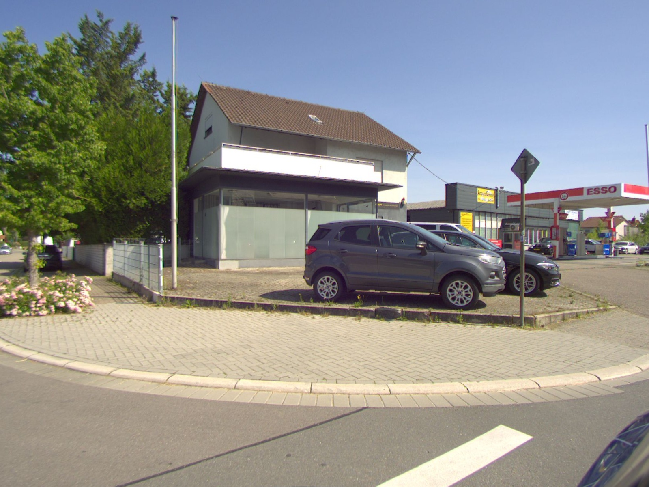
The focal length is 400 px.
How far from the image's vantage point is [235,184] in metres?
15.4

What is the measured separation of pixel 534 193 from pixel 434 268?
27699 mm

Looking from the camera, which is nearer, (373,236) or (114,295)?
(373,236)

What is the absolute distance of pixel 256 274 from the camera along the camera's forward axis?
1318cm

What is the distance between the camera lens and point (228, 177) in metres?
15.2

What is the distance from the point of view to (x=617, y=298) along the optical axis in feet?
32.2

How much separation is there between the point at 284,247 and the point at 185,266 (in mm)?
4068

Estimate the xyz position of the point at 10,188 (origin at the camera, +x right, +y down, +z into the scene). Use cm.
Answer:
(-636, -107, 783)

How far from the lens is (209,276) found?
41.5 feet

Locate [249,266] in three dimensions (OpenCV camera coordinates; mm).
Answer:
(-2948, 844, 15678)

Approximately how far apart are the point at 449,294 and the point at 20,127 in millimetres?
9329

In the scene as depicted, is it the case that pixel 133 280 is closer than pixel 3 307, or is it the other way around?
pixel 3 307

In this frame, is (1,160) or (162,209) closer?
(1,160)

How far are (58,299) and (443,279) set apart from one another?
775cm

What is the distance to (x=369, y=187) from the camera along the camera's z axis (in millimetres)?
18726

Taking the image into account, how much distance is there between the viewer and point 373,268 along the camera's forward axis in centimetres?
789

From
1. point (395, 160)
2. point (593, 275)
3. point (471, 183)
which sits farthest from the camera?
point (471, 183)

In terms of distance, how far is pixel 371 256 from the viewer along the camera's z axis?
7.88m

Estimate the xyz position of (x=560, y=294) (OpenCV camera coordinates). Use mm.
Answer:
(5370, 1111, 9492)

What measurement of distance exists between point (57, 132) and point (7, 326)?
156 inches

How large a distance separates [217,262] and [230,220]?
164 centimetres

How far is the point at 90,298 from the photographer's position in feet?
33.8

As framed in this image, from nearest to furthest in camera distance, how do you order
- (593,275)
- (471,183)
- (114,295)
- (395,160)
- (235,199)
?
(114,295), (593,275), (235,199), (395,160), (471,183)
